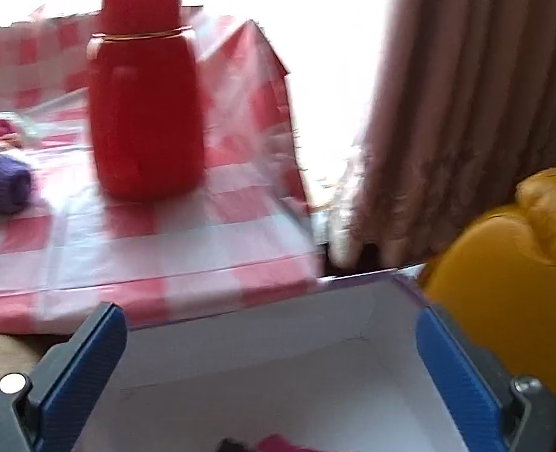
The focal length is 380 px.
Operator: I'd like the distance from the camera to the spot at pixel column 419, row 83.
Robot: Maybe 71.0 cm.
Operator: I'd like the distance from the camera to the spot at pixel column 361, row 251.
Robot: Maybe 101.9 cm.
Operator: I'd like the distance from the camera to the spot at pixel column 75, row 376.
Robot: Maybe 7.2 cm.
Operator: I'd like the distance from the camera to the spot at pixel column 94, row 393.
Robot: Maybe 8.0 cm.
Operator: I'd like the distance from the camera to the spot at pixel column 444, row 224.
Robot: Maybe 102.5 cm.
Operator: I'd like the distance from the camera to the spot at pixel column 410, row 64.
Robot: Maybe 68.0 cm.
